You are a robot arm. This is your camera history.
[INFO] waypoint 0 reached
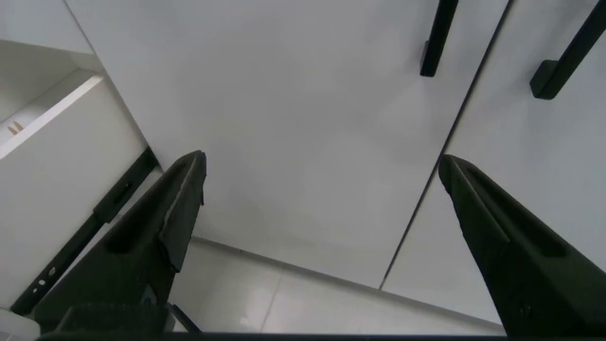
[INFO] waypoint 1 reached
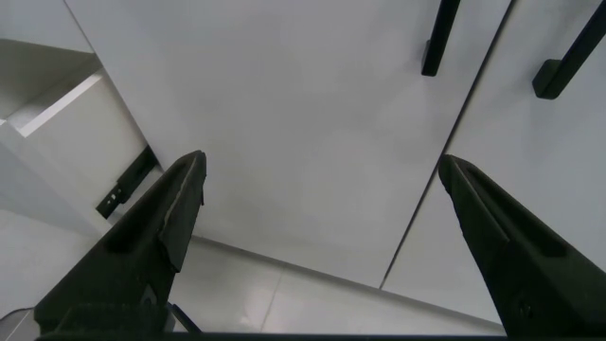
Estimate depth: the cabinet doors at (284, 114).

about 341 mm

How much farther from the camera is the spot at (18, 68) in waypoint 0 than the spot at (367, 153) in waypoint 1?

87 mm

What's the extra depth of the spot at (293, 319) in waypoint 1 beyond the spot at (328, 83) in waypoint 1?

about 384 mm

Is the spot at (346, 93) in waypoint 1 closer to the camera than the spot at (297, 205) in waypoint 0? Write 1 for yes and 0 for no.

1

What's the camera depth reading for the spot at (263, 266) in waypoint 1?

about 746 mm

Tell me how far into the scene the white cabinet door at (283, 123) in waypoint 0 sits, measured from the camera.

about 350 mm

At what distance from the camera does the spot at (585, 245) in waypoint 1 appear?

about 337 mm

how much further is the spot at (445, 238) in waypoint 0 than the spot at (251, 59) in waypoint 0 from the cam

about 105 mm

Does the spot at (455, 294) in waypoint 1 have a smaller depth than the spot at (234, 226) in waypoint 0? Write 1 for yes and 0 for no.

1

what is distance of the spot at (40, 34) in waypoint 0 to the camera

about 367 mm

